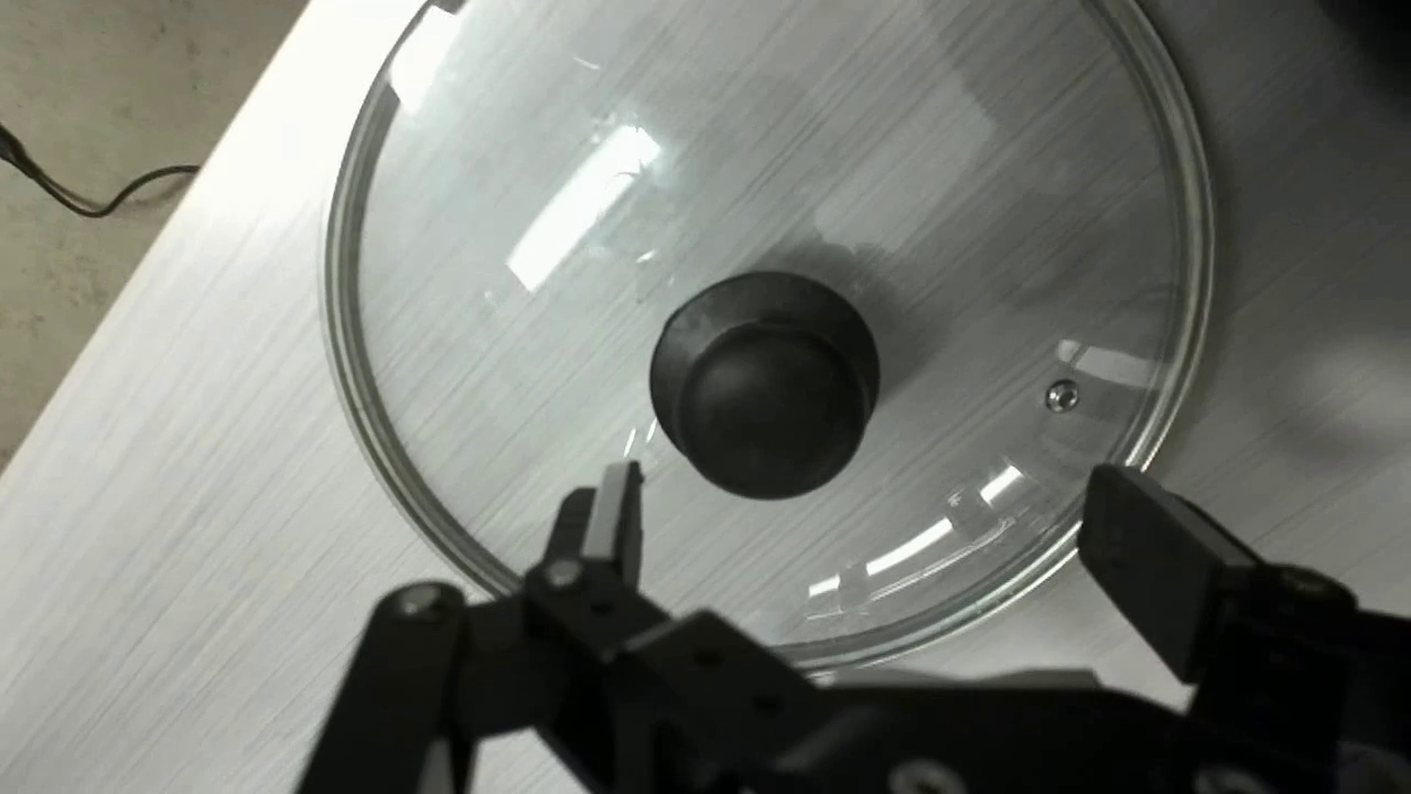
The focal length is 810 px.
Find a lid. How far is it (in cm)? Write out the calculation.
Position in the image: (786, 238)
Endpoints: (329, 334), (1199, 334)
Size in the image = 1199 - 329 = 870 px
Physical size ≈ 25.4 cm
Distance from the camera = focal length · physical size / size in the image = 810 · 25.4 / 870 = 23.6 cm
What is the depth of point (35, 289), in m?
1.224
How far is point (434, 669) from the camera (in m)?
0.095
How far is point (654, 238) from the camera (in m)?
0.228
